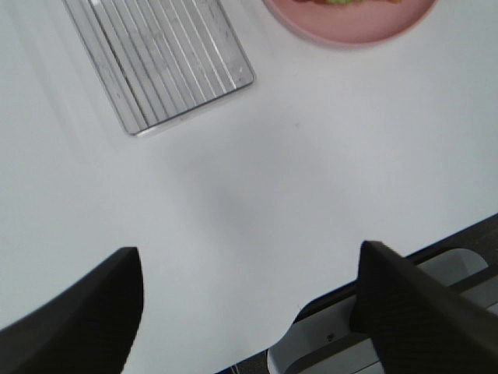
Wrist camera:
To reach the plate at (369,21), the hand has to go right.
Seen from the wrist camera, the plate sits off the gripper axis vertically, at 7 centimeters up.
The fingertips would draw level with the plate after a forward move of 34 centimeters.
